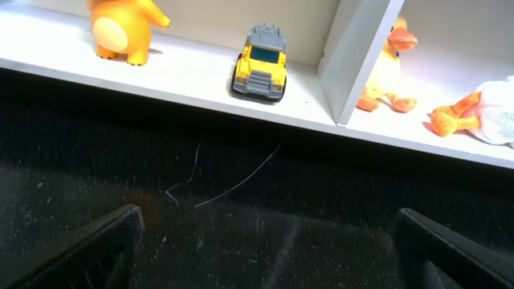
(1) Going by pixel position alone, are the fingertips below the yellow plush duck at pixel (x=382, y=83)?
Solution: Yep
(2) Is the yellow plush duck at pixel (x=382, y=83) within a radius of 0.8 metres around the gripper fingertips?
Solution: Yep
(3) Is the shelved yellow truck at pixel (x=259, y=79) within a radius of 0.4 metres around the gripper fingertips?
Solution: Yep
